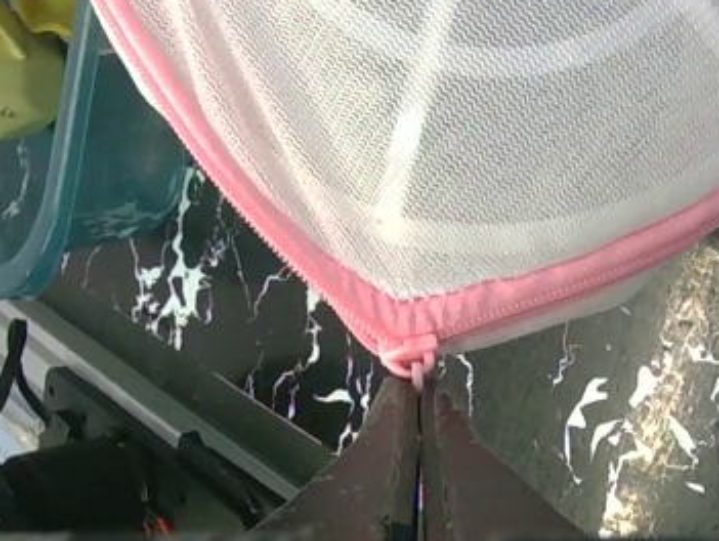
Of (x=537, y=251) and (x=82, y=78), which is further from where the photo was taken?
(x=82, y=78)

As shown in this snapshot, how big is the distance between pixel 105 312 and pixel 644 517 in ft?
1.112

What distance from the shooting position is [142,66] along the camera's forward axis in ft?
0.446

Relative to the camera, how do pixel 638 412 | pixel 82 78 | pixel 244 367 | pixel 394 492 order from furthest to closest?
1. pixel 244 367
2. pixel 82 78
3. pixel 638 412
4. pixel 394 492

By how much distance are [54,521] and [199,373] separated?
98 mm

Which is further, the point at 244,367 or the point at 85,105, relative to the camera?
the point at 244,367

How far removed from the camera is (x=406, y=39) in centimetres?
12.8

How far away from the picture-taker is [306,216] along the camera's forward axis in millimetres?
135

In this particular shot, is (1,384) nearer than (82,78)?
No

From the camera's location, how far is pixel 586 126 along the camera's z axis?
5.06 inches

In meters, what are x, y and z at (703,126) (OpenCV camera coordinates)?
(0.057, -0.024, 0.129)

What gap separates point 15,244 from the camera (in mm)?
549

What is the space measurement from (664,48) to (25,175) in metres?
0.490

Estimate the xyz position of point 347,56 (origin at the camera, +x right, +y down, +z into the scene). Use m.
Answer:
(-0.002, -0.034, 0.130)

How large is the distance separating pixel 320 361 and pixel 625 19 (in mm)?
255

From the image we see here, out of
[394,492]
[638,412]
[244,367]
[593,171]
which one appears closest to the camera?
[394,492]

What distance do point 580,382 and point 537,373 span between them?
0.057 ft

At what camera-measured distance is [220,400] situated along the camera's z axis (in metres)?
0.415

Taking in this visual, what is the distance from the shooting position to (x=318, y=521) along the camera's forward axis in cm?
8.2

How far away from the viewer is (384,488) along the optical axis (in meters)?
0.091

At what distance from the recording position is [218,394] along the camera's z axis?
1.365 feet

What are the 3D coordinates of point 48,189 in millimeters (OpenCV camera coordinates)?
(-129, -34, 347)
